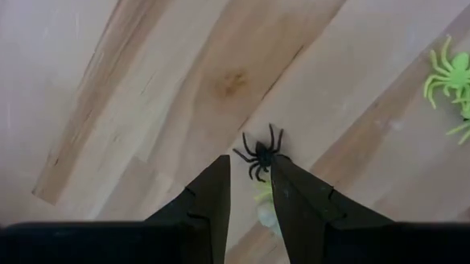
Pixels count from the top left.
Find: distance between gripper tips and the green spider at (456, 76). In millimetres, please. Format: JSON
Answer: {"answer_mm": 105}
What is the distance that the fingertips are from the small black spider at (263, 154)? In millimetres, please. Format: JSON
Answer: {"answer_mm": 38}
